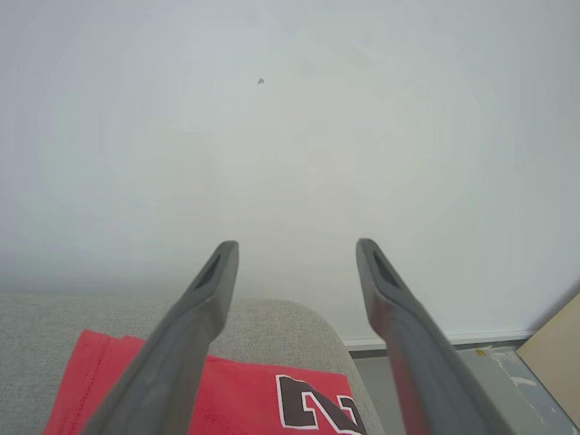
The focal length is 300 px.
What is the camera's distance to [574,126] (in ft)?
1.28

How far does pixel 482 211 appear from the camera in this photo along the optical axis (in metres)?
0.44

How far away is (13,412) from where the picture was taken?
0.19m

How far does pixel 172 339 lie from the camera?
0.07 metres

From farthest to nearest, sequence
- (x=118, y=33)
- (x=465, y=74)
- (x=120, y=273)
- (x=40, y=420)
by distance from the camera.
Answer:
(x=120, y=273) → (x=465, y=74) → (x=118, y=33) → (x=40, y=420)

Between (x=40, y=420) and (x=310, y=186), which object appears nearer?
(x=40, y=420)

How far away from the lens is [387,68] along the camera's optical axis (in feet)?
1.07

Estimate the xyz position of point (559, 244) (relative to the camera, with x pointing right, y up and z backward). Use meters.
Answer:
(0.506, -0.049, -0.515)

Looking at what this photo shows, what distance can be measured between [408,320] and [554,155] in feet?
1.65

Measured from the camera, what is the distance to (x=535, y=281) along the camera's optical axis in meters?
0.57

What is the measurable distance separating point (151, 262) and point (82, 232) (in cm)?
8.5

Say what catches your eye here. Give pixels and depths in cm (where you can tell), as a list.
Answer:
- floor (504, 396)
- white wall (307, 120): 34.0 cm
- garment (235, 393)

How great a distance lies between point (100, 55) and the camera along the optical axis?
0.29m

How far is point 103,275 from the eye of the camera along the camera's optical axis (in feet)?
1.31

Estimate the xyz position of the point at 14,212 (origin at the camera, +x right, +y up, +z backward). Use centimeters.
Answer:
(-30.7, 0.6, -34.2)

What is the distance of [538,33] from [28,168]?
1.889 feet

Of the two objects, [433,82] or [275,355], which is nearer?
[275,355]

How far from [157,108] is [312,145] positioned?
0.17 m
